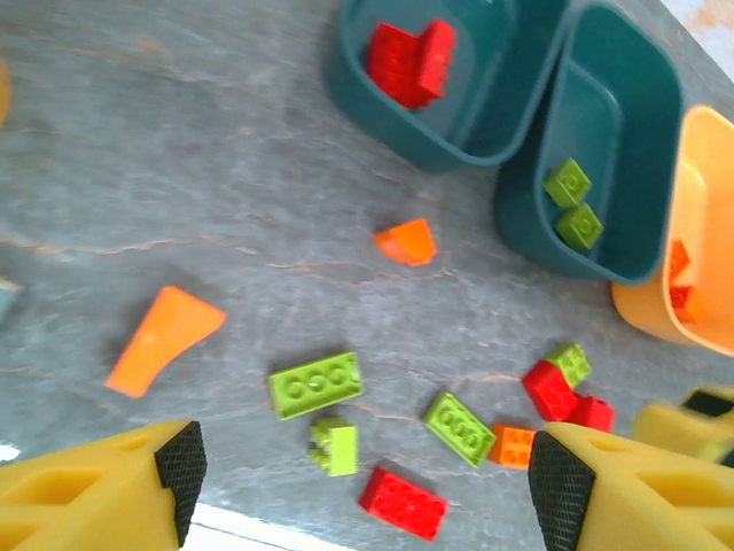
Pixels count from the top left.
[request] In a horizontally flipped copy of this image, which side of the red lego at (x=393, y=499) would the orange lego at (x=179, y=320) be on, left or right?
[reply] Right
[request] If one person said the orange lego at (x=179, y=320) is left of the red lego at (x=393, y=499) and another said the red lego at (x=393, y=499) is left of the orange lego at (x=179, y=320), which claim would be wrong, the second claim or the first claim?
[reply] The second claim
